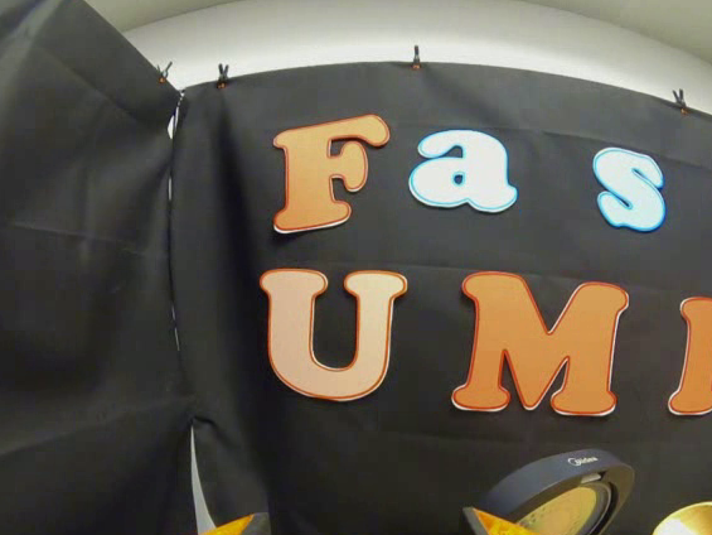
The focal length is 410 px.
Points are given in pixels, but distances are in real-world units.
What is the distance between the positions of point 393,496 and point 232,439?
44.4cm

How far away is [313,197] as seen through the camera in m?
0.907

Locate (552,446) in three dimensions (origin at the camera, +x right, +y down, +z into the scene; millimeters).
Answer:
(420, 404, 693)

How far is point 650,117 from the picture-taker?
31.56 inches

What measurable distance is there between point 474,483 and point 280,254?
723 millimetres

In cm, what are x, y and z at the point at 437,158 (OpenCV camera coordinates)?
(18.1, -28.6, 87.3)

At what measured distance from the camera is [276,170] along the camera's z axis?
36.97 inches

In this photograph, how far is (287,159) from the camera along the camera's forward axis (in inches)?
37.10

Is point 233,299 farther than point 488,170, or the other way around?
point 233,299

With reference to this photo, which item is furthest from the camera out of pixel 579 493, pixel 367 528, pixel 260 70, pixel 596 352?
pixel 260 70

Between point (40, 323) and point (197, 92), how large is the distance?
2.870 ft

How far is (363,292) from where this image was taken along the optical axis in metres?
0.832

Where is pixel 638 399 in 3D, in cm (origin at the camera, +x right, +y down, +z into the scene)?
(61.9, 28.8, 67.4)

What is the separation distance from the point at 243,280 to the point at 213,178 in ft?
1.066

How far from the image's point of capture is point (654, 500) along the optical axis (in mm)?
602

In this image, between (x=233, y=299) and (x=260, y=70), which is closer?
(x=233, y=299)

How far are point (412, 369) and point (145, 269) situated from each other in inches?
25.45

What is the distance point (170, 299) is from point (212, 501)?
613 mm

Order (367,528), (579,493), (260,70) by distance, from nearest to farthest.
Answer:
(579,493) → (367,528) → (260,70)

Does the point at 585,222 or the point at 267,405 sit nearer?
the point at 585,222

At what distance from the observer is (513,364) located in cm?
73.8

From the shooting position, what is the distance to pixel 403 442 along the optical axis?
0.772 meters

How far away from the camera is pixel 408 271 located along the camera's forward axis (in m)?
0.822
